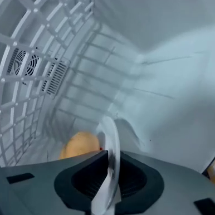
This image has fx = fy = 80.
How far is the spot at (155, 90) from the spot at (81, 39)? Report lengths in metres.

0.194

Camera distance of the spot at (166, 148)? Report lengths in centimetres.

6.9

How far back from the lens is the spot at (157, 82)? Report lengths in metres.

0.119

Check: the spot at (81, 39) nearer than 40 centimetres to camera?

Yes

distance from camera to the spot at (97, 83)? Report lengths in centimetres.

20.0

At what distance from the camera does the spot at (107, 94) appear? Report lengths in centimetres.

21.2

